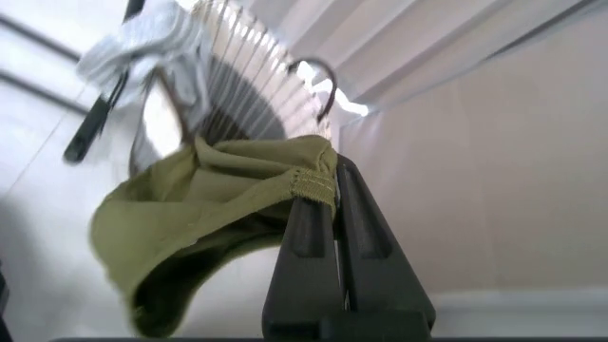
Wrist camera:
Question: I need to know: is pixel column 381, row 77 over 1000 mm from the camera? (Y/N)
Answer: Y

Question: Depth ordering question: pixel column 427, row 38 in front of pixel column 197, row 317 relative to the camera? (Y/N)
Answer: N

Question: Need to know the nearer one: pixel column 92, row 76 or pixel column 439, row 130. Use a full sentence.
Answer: Depth-wise, of pixel column 92, row 76 and pixel column 439, row 130, the nearer is pixel column 92, row 76.

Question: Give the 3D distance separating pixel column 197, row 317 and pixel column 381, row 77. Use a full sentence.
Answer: The real-world distance between pixel column 197, row 317 and pixel column 381, row 77 is approximately 1216 mm.

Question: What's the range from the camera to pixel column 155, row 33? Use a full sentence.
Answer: The camera sees pixel column 155, row 33 at a depth of 472 mm.

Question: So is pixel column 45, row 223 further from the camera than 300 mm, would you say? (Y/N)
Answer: Y

